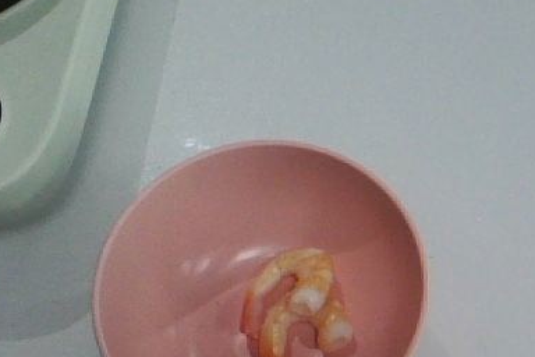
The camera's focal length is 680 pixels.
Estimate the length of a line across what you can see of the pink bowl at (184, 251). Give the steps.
True size ≈ 13.3 cm
Edge pixels: (94, 294), (425, 294)
Size in pixels = 425 - 94 = 331 px
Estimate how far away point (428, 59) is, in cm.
41.0
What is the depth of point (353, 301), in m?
0.322
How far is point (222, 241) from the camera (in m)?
0.329
